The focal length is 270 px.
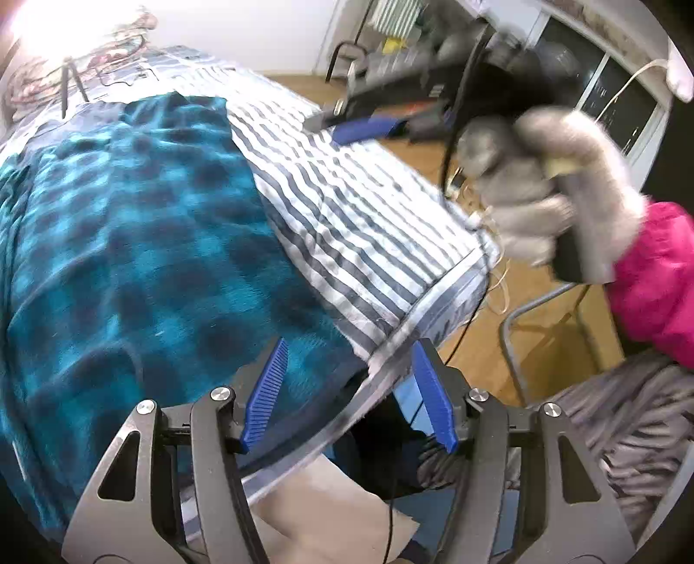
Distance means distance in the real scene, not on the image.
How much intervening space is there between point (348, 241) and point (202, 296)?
15.0 cm

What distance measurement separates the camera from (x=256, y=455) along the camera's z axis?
121 millimetres

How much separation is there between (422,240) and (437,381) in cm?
23.8

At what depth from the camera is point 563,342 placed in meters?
0.833

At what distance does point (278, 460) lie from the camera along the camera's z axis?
128mm

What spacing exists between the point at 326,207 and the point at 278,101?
297 millimetres

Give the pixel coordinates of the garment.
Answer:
(130,226)

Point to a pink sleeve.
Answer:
[655,278]

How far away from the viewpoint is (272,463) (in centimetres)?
12.6

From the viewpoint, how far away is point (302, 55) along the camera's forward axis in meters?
1.588

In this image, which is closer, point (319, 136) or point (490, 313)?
point (319, 136)

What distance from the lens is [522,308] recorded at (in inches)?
31.22

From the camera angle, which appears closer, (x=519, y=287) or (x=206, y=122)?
(x=206, y=122)

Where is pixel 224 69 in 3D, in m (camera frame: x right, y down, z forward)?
(-0.346, -0.582, 0.523)

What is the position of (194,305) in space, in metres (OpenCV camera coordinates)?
(-0.104, 0.020, 0.160)

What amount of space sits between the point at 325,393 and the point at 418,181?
0.336 m

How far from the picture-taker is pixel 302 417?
13.9cm

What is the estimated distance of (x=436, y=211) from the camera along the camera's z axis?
349mm

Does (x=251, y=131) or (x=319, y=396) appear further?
(x=251, y=131)
